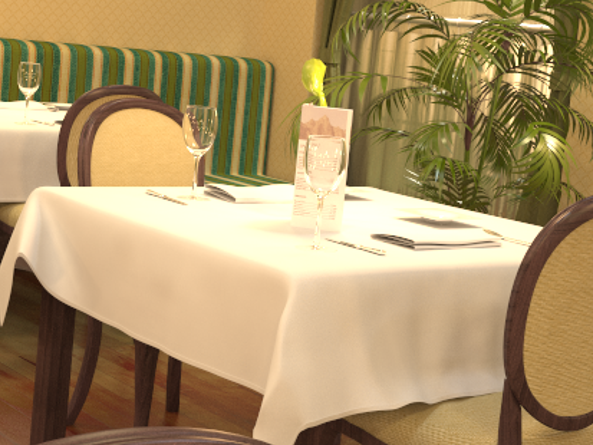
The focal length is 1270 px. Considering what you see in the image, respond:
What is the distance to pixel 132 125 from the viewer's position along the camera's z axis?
12.2 feet

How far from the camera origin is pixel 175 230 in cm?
265

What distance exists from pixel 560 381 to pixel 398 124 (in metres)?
4.53

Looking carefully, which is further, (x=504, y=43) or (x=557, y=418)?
(x=504, y=43)

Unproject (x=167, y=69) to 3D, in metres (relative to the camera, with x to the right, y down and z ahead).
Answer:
(-0.71, -0.84, 6.94)

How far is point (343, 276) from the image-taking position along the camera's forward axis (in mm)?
2406

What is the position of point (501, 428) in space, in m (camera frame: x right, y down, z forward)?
(0.38, 0.38, 2.41)

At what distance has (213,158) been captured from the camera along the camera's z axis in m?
7.23

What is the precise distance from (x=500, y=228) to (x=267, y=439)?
1.12 metres

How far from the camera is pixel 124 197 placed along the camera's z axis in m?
3.06

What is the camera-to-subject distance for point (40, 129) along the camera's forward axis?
466cm

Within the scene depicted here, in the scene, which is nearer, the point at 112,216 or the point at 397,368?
the point at 397,368

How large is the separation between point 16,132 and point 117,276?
6.44ft

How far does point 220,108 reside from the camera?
23.6 feet

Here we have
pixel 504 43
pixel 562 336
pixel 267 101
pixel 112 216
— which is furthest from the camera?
pixel 267 101

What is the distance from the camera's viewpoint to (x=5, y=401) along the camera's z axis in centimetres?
389

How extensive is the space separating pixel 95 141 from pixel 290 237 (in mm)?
1110

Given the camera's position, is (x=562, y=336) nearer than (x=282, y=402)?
No

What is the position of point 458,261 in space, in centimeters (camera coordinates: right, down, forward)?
(33, 8, 263)

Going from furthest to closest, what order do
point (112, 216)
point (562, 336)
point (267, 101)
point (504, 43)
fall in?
point (267, 101)
point (504, 43)
point (112, 216)
point (562, 336)

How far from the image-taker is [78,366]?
434cm

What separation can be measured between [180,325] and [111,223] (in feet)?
1.13

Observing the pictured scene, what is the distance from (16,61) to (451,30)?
7.38 ft
